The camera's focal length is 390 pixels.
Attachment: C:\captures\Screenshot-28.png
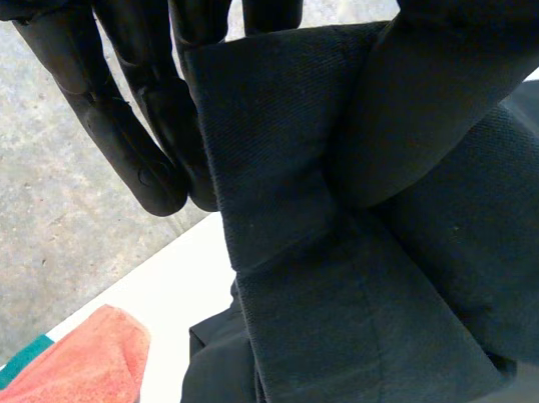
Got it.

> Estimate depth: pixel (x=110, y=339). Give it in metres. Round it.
0.44 metres
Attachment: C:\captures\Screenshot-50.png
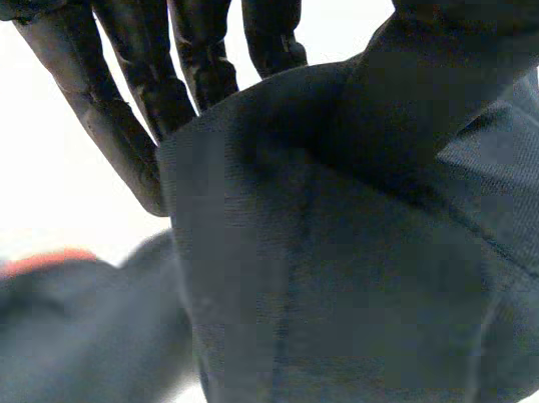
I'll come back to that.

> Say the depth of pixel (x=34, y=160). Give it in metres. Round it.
0.64 metres
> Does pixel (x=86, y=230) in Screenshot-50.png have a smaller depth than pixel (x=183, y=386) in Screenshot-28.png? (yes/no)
no
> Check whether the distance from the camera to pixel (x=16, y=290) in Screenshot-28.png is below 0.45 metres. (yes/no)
no
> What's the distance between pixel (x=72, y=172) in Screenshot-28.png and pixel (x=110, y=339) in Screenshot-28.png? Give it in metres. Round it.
0.30 metres
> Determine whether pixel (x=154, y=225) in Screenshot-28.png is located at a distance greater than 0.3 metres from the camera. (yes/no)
yes
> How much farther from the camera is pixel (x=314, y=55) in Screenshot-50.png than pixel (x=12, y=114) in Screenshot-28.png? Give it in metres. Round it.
0.15 metres
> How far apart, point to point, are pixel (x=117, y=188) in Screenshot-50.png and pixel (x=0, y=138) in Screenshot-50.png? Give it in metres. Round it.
0.21 metres
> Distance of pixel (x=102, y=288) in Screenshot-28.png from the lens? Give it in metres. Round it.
0.65 metres
